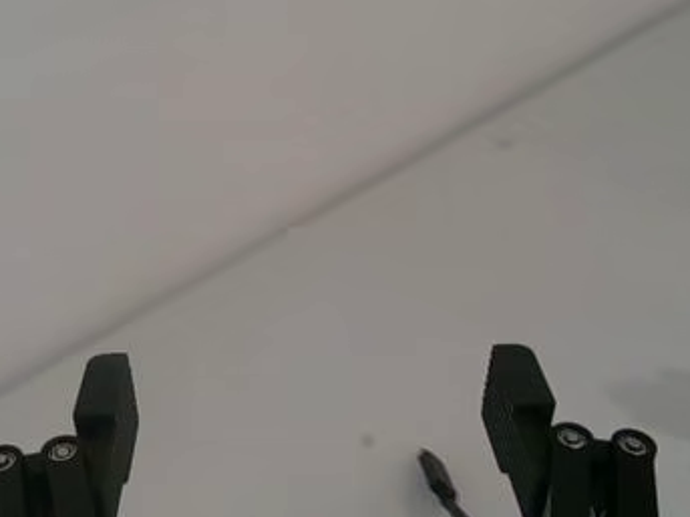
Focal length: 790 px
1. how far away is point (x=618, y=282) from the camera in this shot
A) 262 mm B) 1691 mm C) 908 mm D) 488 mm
D
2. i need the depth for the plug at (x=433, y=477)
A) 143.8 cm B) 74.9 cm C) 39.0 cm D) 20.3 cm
C
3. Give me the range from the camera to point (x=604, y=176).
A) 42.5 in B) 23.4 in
B
